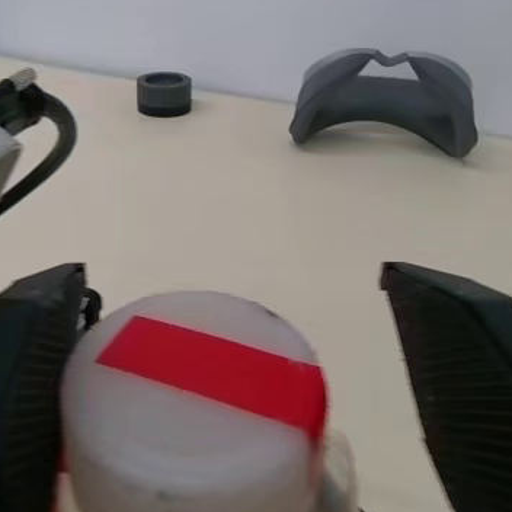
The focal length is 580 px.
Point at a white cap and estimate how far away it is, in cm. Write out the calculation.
Position in the image: (194, 460)
Opposite edges: (66, 434), (320, 434)
Size in pixels = 320 - 66 = 254 px
Actual size ≈ 3.5 cm
Distance = focal length · actual size / size in pixels = 580 · 3.5 / 254 = 8.0 cm
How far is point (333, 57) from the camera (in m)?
0.524
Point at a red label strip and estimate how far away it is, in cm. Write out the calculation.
Position in the image: (262, 383)
Opposite edges: (120, 331), (324, 408)
Size in pixels = √((324 - 120)² + (408 - 331)²) = 218 px
Actual size ≈ 3.3 cm
Distance = focal length · actual size / size in pixels = 580 · 3.3 / 218 = 8.8 cm
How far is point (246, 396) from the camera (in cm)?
8.1
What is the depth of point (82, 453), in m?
0.077
